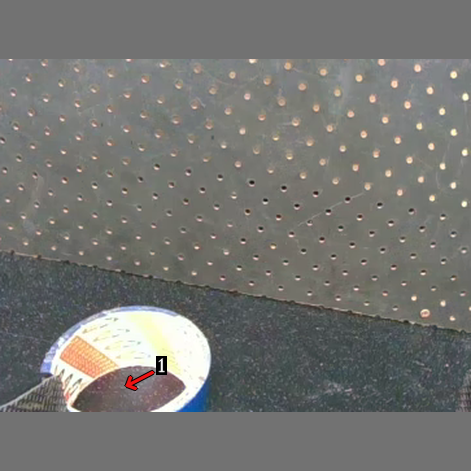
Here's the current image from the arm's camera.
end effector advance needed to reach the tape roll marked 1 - 129 mm
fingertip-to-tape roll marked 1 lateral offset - 93 mm left
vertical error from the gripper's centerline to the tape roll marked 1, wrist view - 139 mm down
